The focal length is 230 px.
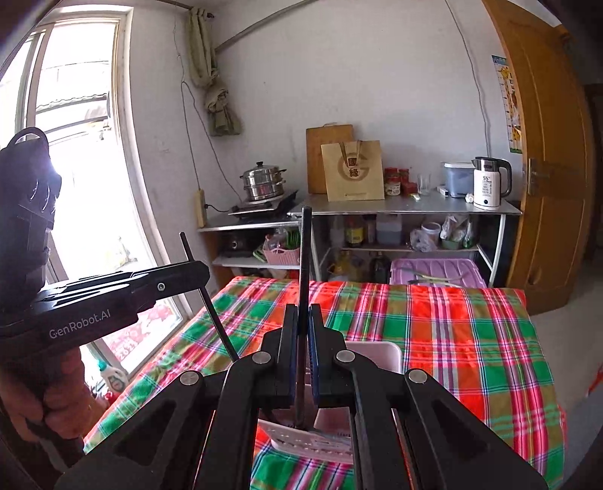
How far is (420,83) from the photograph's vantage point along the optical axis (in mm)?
970

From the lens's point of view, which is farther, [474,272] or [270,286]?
[474,272]

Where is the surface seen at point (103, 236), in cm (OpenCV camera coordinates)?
(-265.0, -23.0, 229.9)

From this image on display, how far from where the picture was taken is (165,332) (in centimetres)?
135.2

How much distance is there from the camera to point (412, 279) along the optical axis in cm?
111.7

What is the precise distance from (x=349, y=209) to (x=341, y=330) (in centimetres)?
76.7

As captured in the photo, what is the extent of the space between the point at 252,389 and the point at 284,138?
159.8 cm

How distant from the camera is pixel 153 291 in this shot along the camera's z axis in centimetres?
10.9

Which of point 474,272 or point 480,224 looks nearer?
point 474,272

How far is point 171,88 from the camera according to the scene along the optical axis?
1.001 metres

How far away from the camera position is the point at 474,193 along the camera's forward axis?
2.771 ft

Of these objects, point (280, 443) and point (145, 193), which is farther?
point (145, 193)

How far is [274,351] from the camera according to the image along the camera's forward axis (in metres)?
0.085

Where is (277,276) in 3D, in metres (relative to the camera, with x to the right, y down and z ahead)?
(-0.161, 0.165, 1.664)

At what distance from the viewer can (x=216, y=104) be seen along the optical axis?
4.290ft

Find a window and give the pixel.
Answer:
[75,151]

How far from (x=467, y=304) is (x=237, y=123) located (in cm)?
170.4

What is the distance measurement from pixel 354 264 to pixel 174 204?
3.944ft
